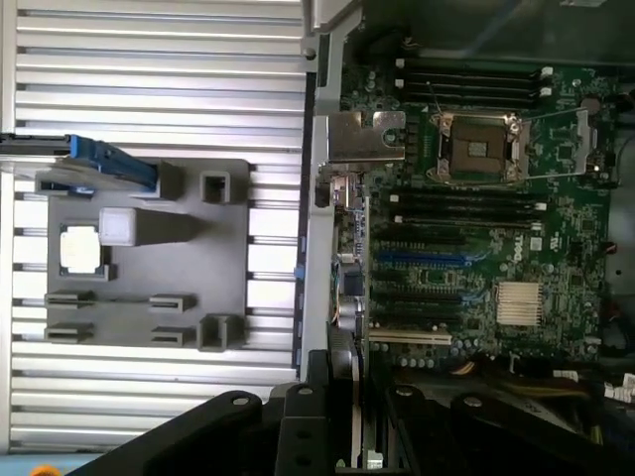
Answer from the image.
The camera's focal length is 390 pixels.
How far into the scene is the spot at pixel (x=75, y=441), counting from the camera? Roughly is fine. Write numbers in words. forty-four centimetres
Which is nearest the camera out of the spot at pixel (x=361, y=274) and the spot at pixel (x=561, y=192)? the spot at pixel (x=361, y=274)
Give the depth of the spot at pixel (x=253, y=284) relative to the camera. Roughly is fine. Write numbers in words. forty-three centimetres
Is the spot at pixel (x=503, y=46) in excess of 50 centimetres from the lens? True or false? false
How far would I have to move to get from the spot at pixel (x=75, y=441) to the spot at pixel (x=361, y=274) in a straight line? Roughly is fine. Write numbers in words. forty-six centimetres
